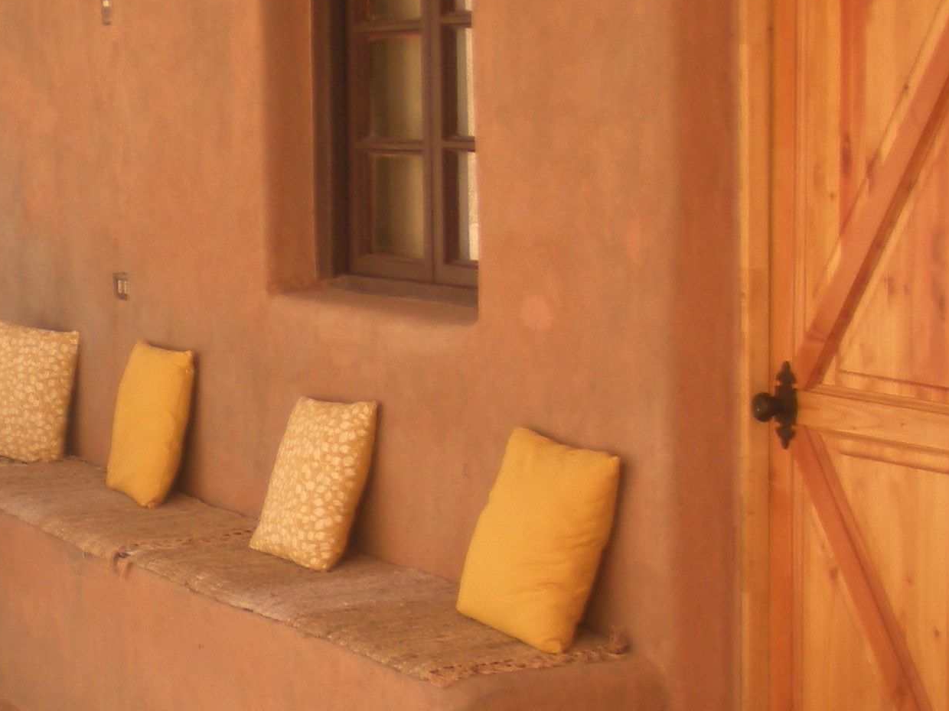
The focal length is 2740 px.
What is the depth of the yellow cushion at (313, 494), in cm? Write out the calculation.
Opposite edges: (345, 401), (294, 562)
Actual size ≈ 39.9 cm
Size in the image = √((345 - 294)² + (562 - 401)²) = 169 px
Depth = focal length × actual size / size in the image = 2740 × 39.9 / 169 = 646.9 cm
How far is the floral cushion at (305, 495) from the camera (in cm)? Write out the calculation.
Opposite edges: (359, 401), (307, 568)
Actual size ≈ 41.5 cm
Size in the image = √((359 - 307)² + (568 - 401)²) = 175 px
Depth = focal length × actual size / size in the image = 2740 × 41.5 / 175 = 649.8 cm
